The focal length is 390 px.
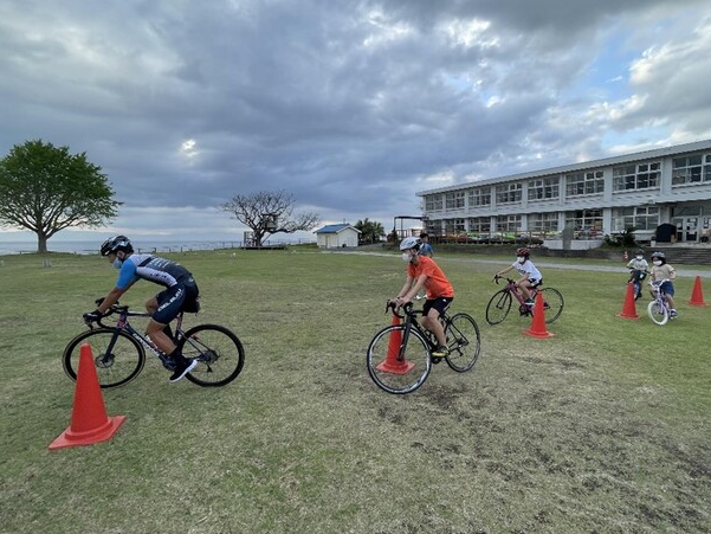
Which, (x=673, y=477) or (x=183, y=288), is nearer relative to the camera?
(x=673, y=477)

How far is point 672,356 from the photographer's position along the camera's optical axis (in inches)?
219

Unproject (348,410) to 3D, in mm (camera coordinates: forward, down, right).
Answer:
(4061, 1488, -63)

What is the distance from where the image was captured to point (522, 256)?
746 cm

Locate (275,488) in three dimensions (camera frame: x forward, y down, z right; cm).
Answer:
(285, 159, -57)

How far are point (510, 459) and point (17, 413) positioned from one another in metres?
4.81

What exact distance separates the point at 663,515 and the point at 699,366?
12.7 feet

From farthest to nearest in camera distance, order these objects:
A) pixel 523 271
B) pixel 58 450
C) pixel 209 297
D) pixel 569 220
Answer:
pixel 569 220
pixel 209 297
pixel 523 271
pixel 58 450

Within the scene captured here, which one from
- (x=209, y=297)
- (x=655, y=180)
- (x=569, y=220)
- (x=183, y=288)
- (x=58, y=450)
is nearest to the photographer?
(x=58, y=450)

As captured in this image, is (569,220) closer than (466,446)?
No

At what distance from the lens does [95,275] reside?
63.7 ft

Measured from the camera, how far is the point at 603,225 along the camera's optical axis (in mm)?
34622

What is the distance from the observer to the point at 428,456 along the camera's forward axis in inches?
125

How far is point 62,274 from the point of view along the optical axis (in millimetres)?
19956

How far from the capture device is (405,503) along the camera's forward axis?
104 inches

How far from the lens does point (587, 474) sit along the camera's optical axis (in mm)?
2892

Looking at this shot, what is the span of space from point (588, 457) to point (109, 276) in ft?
66.0

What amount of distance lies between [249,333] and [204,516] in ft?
15.9

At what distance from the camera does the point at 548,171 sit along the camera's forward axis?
38.8 metres

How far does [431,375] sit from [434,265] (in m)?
1.53

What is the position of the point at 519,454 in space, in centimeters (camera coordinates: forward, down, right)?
(318, 155, 137)

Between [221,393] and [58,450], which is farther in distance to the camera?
[221,393]

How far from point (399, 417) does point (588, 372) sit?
2911 millimetres
